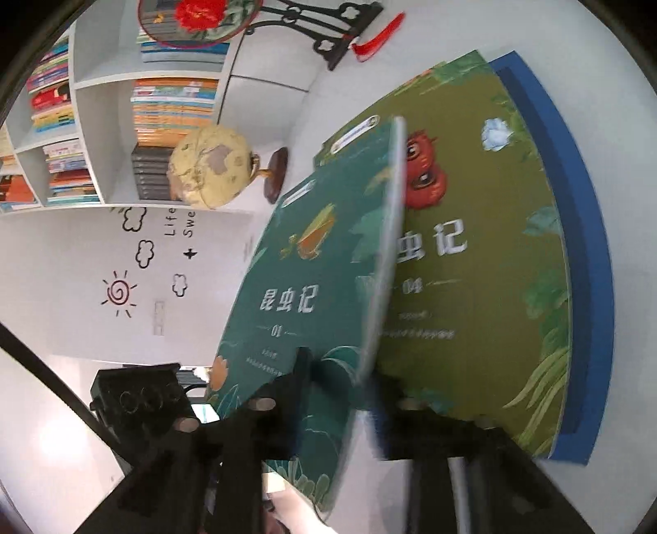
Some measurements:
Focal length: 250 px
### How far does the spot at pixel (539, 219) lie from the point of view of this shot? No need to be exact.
It's about 7 cm away.

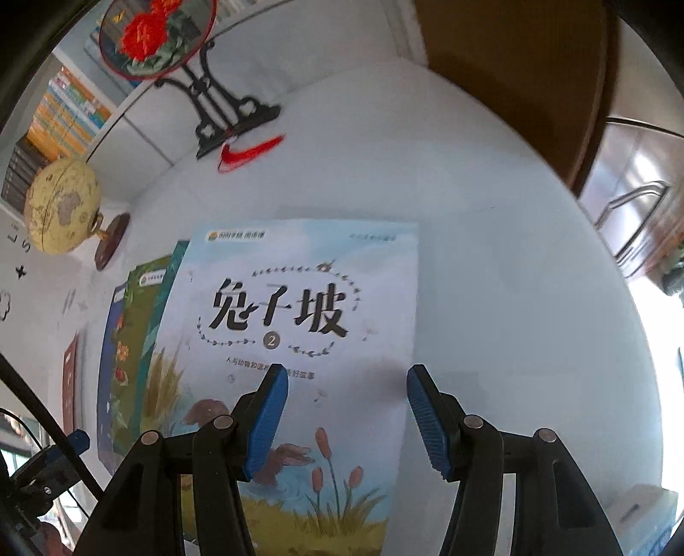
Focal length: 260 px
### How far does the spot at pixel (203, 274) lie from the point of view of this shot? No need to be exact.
It's about 16 cm away.

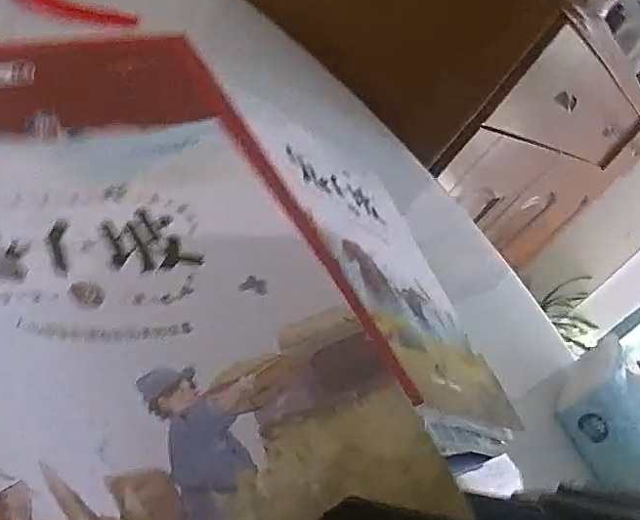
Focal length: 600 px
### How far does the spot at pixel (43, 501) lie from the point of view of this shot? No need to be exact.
It's about 11 cm away.

